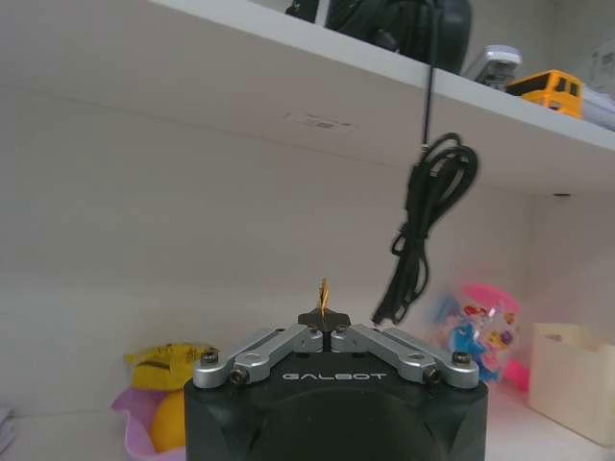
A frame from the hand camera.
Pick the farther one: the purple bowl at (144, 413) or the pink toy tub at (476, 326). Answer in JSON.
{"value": "pink toy tub"}
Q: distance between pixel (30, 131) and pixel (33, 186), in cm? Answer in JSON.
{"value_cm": 5.6}
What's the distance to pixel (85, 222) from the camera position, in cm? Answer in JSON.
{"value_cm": 39.7}
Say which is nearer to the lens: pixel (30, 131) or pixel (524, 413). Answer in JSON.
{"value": "pixel (30, 131)"}
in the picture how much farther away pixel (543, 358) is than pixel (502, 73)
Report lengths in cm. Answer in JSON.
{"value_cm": 15.3}
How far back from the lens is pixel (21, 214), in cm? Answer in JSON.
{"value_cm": 37.5}
